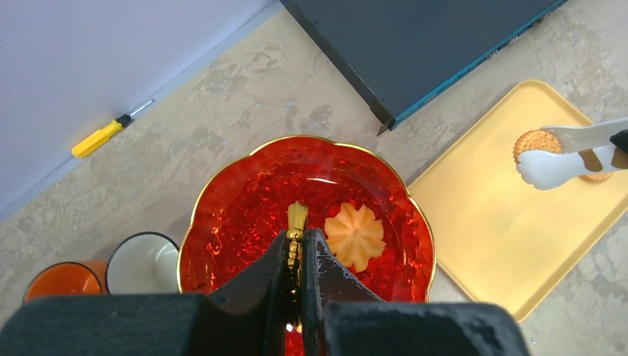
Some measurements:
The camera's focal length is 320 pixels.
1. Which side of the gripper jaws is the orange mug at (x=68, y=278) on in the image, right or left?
left
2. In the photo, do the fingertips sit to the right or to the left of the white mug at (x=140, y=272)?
right
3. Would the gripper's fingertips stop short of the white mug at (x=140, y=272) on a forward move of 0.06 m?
yes
